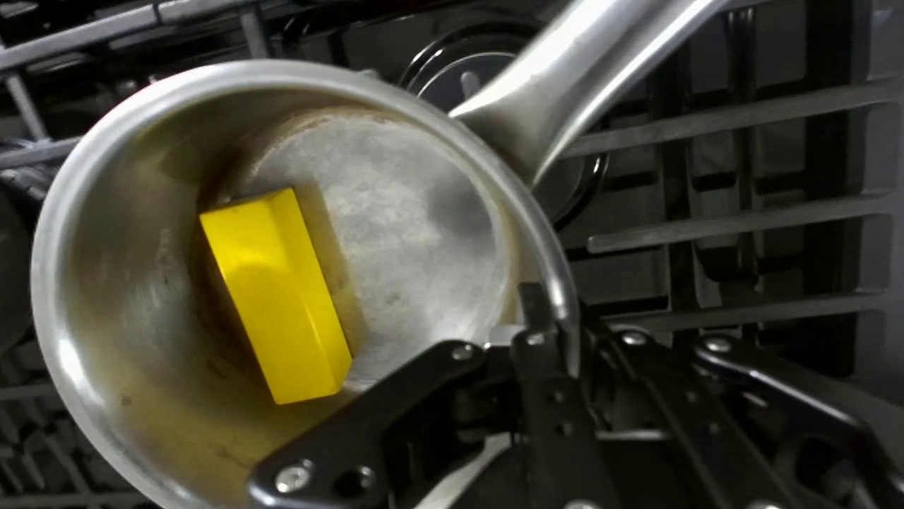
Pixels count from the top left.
How much jaw opening does the yellow block require? -> 3.5 cm
Along whichever side is longest, how long is the yellow block? -> 8.2 cm
Range to the yellow block? -> 19.9 cm
